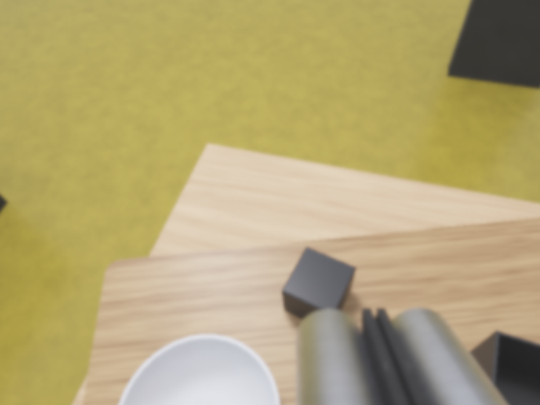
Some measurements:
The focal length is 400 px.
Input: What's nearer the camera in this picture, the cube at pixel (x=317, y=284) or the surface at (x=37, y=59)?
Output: The cube at pixel (x=317, y=284).
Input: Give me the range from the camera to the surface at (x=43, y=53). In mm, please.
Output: 1891 millimeters.
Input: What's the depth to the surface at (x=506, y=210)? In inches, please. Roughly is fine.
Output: 18 inches.
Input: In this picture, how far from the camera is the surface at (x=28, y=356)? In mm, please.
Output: 1064 millimeters.
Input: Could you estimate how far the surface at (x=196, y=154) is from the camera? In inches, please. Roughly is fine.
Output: 57 inches.
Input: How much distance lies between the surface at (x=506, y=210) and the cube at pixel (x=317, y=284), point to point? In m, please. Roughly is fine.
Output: 0.27 meters.
